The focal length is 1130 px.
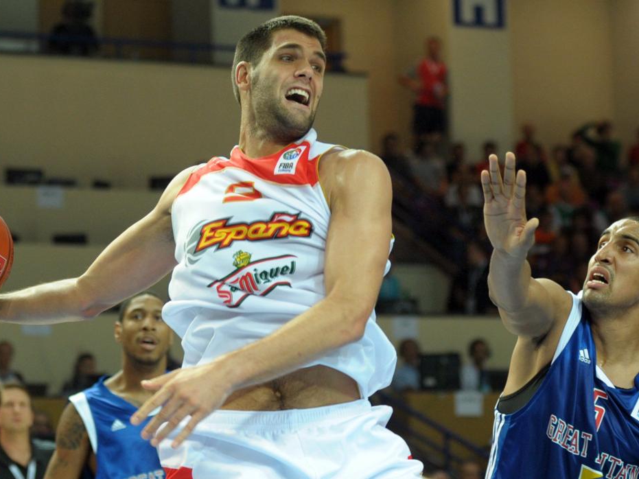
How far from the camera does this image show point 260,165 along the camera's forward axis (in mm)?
3273

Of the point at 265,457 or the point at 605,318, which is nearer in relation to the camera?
the point at 265,457

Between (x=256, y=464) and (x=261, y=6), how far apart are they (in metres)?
12.6

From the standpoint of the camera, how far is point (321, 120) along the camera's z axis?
14203 mm

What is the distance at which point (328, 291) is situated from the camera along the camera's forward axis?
302 cm

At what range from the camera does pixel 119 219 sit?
12208 millimetres

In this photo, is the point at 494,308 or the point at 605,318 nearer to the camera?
the point at 605,318

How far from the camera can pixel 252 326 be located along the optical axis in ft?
10.1

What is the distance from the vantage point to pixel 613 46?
18867mm

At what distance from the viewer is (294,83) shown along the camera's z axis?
3.28 m

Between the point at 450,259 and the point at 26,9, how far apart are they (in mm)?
6304

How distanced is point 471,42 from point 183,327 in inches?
540

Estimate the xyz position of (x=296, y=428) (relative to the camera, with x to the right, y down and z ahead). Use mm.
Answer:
(-62, 503, 3016)

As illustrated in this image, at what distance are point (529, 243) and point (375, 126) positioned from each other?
13.9m

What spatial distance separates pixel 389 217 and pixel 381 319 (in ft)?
27.2

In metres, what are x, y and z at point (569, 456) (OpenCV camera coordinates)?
(0.94, 0.82, 4.28)

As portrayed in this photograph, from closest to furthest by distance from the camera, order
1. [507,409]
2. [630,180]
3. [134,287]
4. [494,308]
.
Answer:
[134,287] < [507,409] < [494,308] < [630,180]

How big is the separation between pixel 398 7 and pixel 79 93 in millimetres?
6219

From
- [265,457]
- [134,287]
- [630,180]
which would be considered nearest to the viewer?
[265,457]

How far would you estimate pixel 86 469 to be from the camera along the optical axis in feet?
17.8

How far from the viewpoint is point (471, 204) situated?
46.3 ft

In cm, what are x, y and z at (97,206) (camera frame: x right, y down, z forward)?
(-238, -36, 1218)

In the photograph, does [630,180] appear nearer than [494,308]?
No
